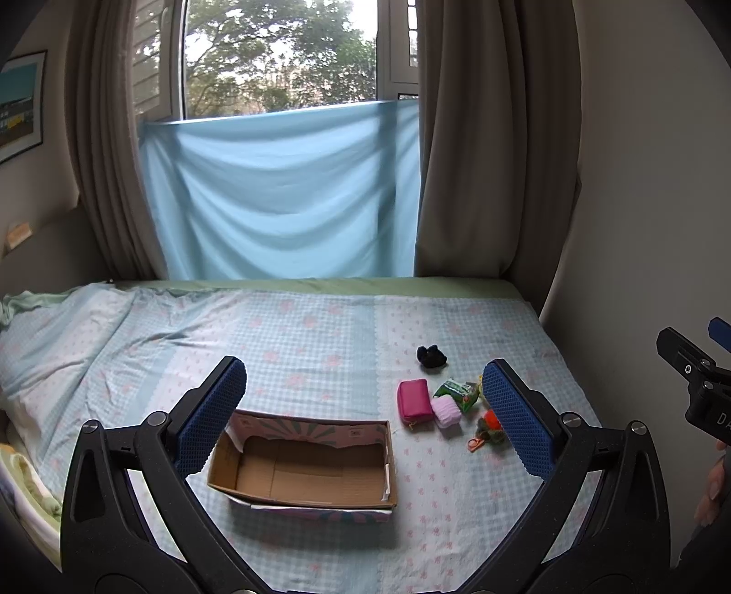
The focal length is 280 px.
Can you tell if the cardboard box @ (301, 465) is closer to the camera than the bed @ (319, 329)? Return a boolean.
True

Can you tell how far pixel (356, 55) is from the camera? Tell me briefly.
Around 80.1 cm.

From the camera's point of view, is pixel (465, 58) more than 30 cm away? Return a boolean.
True

